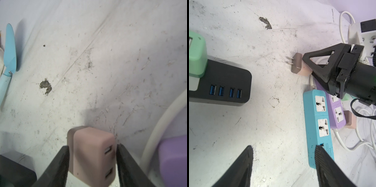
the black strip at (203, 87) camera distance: 12.9cm
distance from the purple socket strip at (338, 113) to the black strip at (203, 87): 29.0cm
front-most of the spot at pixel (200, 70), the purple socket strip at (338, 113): the spot at pixel (200, 70)
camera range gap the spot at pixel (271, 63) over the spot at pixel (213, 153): 8.0cm
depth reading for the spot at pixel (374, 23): 18.6cm
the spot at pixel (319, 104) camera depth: 24.7cm
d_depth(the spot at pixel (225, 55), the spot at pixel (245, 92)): 2.5cm
